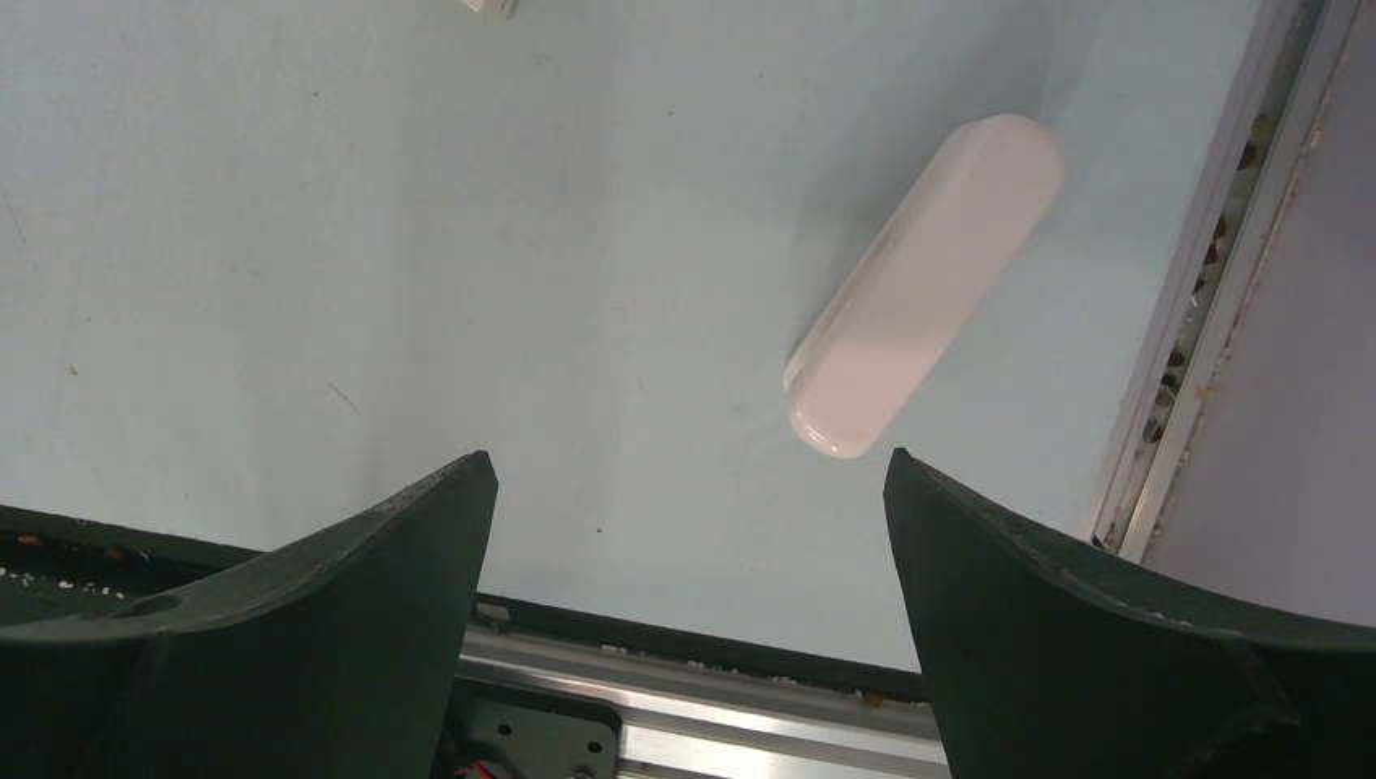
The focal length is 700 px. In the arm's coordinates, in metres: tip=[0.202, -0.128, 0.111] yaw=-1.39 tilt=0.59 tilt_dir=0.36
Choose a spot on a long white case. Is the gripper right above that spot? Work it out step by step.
Long white case: pixel (925, 309)
Spot straight below the gripper: (722, 348)
Offset right in the image ≈ 0.058 m
Offset up in the image ≈ 0.024 m
Image right, in the arm's axes = (cos(yaw), sin(yaw)) = (cos(-1.39), sin(-1.39)) = (0.180, -0.984)
Image up, in the arm's axes = (-sin(yaw), cos(yaw)) = (0.984, 0.180)
Move = offset right · image right + offset up · image up = 0.058 · (0.180, -0.984) + 0.024 · (0.984, 0.180) = (0.034, -0.053) m
New position = tip + move = (0.202, -0.128) + (0.034, -0.053) = (0.236, -0.181) m
Distance to move = √(0.034² + (-0.053)²) = 0.063 m
Lined up (within 0.02 m)? 0.063 ≥ 0.02, so no
